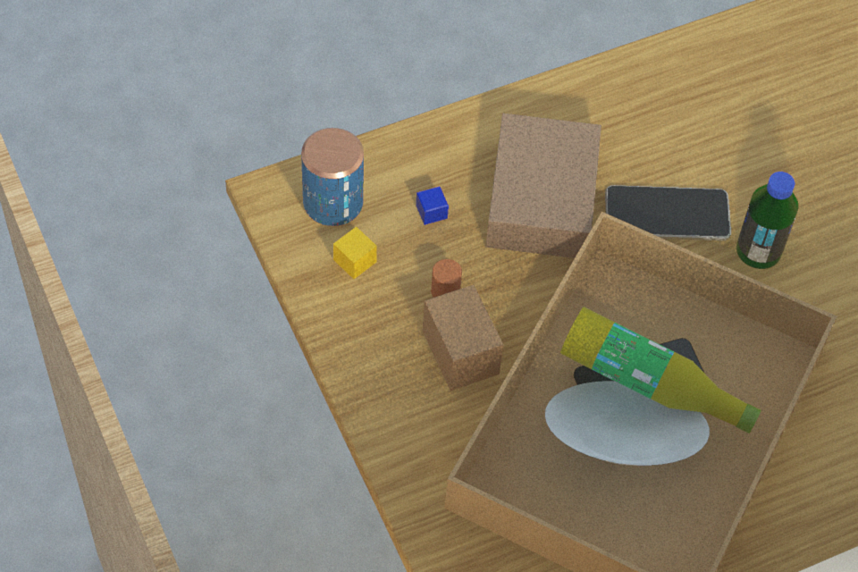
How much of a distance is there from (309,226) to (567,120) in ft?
1.199

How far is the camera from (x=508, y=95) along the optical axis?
2435 millimetres

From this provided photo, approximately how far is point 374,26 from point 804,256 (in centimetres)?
153.9

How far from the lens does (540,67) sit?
3636mm

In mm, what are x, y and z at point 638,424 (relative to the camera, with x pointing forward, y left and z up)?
(2159, -239, -157)

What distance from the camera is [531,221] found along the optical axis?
7.423 ft

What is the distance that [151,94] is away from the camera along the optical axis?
11.705ft

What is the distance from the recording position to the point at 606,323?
2149 millimetres

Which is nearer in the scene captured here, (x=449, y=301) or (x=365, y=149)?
(x=449, y=301)

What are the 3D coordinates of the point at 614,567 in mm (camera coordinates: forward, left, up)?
(2032, -199, -301)

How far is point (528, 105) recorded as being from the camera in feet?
7.963

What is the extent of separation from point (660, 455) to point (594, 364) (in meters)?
0.130

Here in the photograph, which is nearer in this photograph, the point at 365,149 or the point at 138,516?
the point at 138,516

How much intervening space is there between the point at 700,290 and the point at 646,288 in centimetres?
6.4

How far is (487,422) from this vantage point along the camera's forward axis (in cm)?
211.3

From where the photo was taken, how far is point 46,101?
3550mm

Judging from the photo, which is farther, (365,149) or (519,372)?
(365,149)
